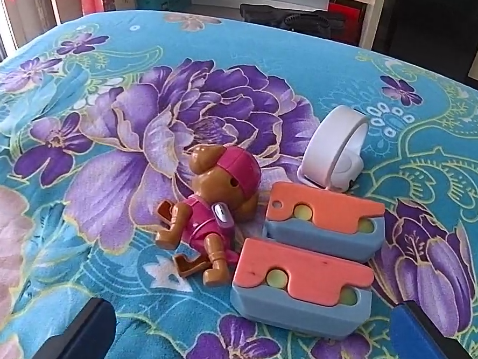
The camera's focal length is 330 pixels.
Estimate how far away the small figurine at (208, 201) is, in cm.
18.1
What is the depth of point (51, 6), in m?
1.026
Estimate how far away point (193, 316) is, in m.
0.159
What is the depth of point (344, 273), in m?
0.159
